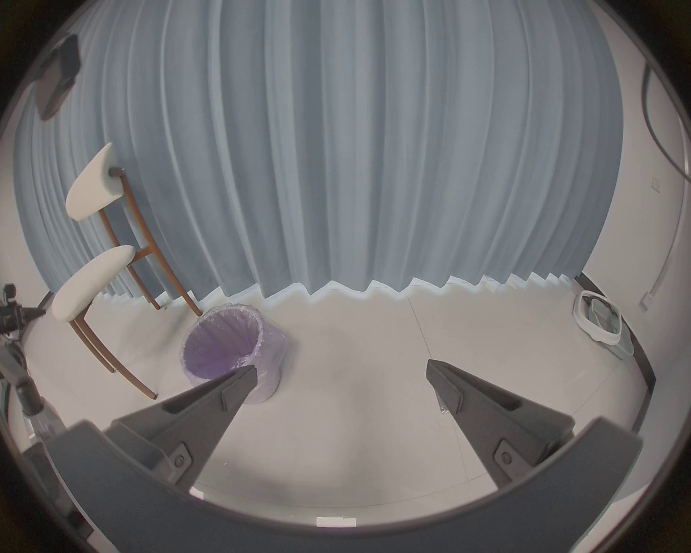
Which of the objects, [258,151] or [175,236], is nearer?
[258,151]

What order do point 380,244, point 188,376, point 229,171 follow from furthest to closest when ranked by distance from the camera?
point 380,244
point 229,171
point 188,376

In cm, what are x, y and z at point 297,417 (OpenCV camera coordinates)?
(-13.6, 40.0, 44.7)

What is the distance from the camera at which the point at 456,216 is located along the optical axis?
61.1 cm

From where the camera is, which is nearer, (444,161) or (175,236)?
(444,161)

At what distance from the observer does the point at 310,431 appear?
41.5cm

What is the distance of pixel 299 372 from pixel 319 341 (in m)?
0.13

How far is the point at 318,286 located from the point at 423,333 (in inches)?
19.03

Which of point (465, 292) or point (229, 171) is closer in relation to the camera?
point (229, 171)

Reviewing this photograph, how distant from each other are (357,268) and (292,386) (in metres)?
0.50

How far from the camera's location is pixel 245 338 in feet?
1.69

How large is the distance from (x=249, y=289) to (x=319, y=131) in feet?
2.56

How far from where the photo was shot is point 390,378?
1.759 ft

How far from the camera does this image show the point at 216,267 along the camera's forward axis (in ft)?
2.30

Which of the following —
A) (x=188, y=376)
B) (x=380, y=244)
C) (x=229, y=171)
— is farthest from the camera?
(x=380, y=244)

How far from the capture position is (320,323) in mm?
722

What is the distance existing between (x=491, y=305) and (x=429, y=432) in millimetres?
635

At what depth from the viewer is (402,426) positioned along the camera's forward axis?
0.41 metres

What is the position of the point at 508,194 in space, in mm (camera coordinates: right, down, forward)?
(614, -307, 519)

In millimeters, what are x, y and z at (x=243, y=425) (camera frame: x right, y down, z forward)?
(-298, 435, 414)

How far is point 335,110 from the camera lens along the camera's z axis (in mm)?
431

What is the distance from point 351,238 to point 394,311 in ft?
1.14

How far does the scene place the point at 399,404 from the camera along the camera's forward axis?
1.525 feet
